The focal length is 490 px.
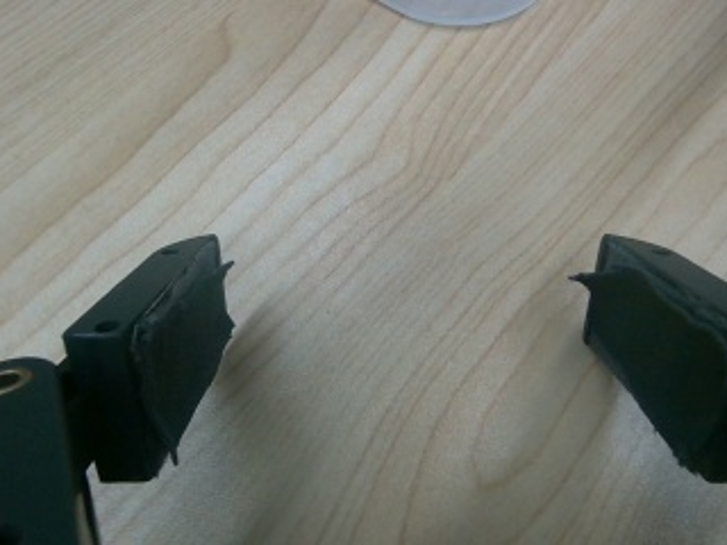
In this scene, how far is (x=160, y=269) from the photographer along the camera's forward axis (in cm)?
8.1

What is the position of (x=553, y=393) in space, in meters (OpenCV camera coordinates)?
(0.038, 0.024, 0.098)

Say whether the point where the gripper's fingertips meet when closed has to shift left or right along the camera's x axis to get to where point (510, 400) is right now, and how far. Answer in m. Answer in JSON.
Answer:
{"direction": "right", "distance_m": 0.018}

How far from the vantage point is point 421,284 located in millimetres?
109

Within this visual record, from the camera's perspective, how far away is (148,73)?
13.9 cm

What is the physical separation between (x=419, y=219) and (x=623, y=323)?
0.05m

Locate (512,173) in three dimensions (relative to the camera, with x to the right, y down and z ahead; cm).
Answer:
(3.6, -2.4, 11.9)

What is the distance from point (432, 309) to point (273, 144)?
59 mm

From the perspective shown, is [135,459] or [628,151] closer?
[135,459]

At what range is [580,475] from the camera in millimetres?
92

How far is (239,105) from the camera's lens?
132 millimetres

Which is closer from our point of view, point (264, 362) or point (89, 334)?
point (89, 334)

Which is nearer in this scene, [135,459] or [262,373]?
[135,459]

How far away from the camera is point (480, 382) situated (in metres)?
0.10

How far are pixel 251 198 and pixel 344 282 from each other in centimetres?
3.3

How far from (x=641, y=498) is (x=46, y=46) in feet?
0.62

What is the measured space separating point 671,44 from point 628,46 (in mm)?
12

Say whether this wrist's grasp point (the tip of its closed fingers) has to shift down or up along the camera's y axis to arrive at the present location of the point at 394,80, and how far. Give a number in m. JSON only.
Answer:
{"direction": "up", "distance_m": 0.054}

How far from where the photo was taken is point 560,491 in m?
0.09

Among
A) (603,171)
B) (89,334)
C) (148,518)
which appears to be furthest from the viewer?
(603,171)

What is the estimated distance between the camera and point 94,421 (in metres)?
0.07

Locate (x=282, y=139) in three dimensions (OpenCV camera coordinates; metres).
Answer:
(-0.021, -0.034, 0.127)

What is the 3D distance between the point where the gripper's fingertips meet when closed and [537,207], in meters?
0.03

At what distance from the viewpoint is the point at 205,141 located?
0.13 meters

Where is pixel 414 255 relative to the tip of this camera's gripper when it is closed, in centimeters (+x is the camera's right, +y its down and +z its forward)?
(0.0, -0.6, 0.1)

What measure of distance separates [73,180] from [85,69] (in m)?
0.04

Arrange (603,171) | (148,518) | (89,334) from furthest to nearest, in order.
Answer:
(603,171), (148,518), (89,334)
